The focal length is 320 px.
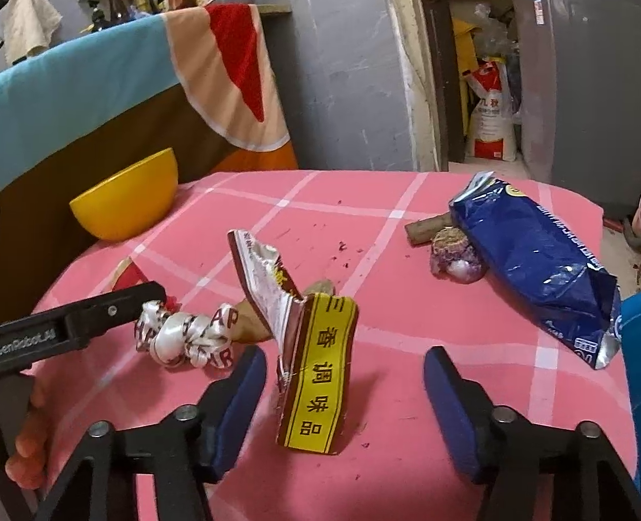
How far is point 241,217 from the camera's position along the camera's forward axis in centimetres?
27.0

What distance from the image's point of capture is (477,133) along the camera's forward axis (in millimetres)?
1260

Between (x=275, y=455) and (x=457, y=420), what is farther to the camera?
(x=275, y=455)

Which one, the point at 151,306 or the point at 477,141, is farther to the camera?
the point at 477,141

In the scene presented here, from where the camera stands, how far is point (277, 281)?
107 mm

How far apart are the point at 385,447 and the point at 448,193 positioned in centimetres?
19.0

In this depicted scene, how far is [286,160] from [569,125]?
830 mm

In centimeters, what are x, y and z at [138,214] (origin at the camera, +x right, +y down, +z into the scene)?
(-18.5, -4.8, 28.0)

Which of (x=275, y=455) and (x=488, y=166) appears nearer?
(x=275, y=455)

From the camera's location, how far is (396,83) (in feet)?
1.756

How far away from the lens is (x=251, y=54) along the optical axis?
435 mm

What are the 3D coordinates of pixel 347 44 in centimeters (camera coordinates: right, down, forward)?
(4.6, -42.7, 51.5)

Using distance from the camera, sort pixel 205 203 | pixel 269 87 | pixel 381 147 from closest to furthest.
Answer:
pixel 205 203 < pixel 269 87 < pixel 381 147

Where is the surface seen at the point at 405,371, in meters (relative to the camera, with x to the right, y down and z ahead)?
(0.035, 0.045, 0.120)

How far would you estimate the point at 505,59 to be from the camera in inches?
40.90

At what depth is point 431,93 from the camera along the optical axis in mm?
548

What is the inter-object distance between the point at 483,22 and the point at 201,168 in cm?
139.6

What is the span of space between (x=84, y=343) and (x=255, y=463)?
0.292 ft

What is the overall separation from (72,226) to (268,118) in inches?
14.19

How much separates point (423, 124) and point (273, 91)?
305 mm

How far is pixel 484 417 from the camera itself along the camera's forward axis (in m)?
0.069

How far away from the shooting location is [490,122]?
1.187m

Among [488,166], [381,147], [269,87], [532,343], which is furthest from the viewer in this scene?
[488,166]
